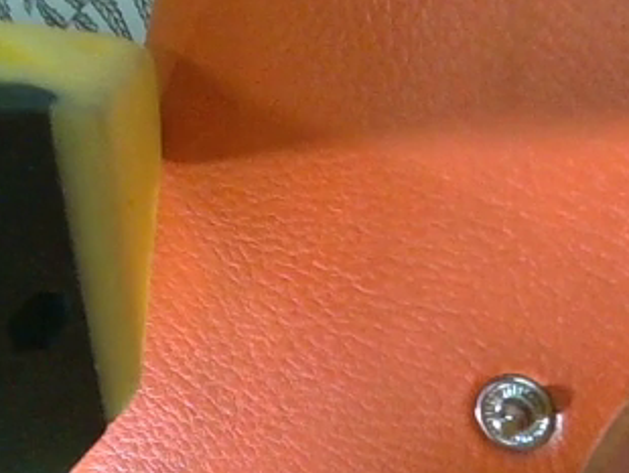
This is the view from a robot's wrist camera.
Relative to the camera, the surface at 124,141 sits at a depth of 7.4 centimetres.
A straight line from the surface at 297,15 to the surface at 579,98 would be 3.2 centimetres long.
The camera is separated from the surface at 579,98 by 7.5 centimetres.
Going straight from the surface at 542,329 to the surface at 197,7 covers 5.4 centimetres.
